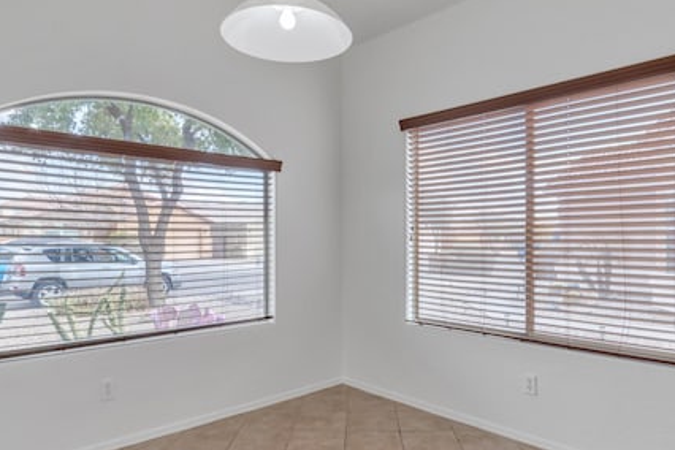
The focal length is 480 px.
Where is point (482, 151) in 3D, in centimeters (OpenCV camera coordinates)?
(98, -49, 318)

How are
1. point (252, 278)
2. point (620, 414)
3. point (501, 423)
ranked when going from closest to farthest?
point (620, 414), point (501, 423), point (252, 278)

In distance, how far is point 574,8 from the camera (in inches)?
106

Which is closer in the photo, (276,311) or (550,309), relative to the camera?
(550,309)

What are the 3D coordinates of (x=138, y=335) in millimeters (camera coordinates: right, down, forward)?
(-1273, 709, 3091)

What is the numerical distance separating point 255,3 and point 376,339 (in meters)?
2.83

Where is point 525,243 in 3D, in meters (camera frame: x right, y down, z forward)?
(1.17, 0.11, 2.94)

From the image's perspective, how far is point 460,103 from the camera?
3.29m

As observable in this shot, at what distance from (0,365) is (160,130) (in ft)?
5.33

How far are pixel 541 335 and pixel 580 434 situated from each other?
58 centimetres

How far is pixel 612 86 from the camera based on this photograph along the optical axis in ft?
8.33

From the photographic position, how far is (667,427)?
91.5 inches

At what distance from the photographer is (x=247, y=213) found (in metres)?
3.66

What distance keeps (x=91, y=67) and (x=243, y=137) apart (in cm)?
106

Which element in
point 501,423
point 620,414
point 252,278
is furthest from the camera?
point 252,278

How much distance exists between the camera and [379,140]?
151 inches

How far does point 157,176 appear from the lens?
319cm

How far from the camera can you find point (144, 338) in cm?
310

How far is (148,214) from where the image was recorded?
10.3 feet

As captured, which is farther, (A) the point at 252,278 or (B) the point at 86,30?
(A) the point at 252,278

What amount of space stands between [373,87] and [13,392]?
314cm

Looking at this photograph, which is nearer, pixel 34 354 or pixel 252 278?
pixel 34 354

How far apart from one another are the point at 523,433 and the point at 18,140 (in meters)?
3.38
